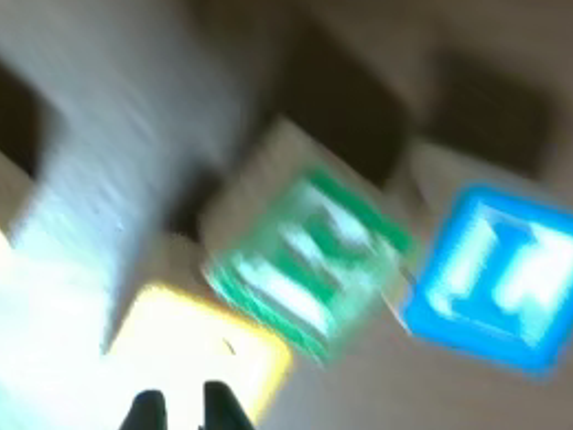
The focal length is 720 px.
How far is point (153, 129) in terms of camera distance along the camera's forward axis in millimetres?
150

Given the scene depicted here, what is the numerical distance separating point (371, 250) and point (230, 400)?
52 millimetres

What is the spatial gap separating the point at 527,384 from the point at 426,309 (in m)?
0.061

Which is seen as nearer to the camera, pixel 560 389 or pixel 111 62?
pixel 111 62

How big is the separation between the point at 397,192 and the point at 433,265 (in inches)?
1.20

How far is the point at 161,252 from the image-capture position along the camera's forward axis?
155 millimetres

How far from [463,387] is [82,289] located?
0.309 feet

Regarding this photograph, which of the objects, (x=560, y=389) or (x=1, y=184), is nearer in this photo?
(x=1, y=184)

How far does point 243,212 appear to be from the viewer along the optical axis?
141 mm

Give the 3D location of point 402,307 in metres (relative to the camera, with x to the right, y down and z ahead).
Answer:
(0.021, 0.017, 0.141)

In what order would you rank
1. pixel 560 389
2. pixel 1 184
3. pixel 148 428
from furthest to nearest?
pixel 560 389 → pixel 1 184 → pixel 148 428

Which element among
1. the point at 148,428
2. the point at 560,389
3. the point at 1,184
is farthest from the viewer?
the point at 560,389

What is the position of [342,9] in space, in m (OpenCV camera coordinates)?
(0.011, -0.042, 0.148)

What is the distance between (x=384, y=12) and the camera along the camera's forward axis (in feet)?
0.489

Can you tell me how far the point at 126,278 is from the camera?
0.161 metres

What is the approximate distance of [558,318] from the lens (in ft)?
0.469

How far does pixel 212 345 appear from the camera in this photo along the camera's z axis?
13.9 cm

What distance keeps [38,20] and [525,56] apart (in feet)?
0.331

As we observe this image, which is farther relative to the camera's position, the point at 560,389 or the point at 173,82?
the point at 560,389

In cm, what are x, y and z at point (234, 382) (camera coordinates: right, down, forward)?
(-1.1, 3.3, 14.3)

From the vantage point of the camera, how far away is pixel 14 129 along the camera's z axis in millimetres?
146

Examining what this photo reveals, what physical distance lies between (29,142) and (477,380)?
11.9cm

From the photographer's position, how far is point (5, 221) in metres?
0.125
